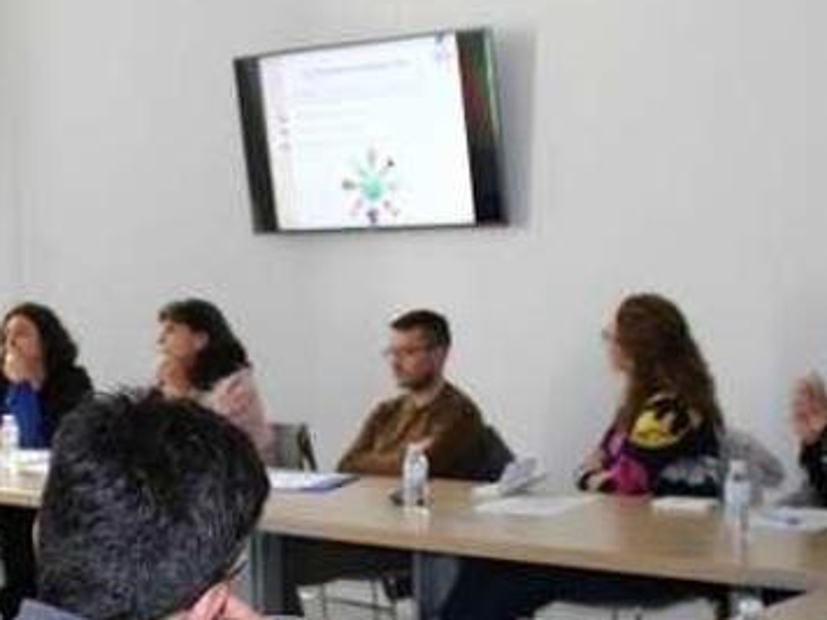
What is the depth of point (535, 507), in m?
5.465
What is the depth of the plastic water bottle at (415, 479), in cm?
560.2
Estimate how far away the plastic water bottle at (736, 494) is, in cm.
506.2
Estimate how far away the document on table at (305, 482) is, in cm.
607.0
